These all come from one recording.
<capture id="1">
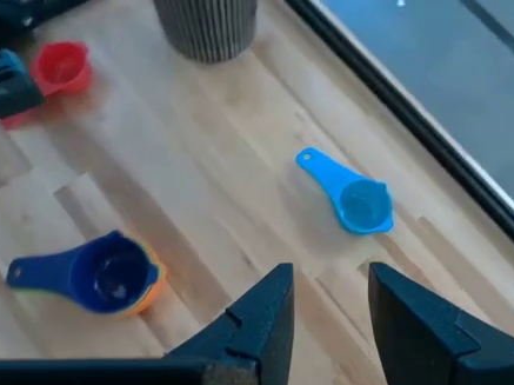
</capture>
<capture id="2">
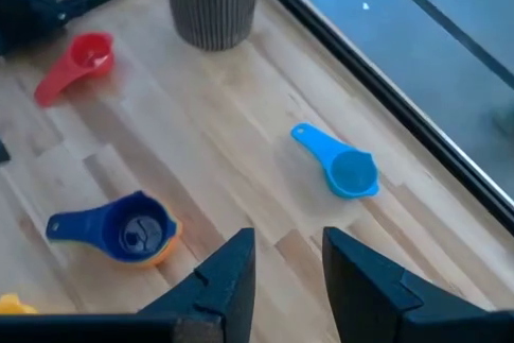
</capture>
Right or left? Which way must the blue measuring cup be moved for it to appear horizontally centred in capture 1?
left

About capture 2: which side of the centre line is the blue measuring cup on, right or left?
left

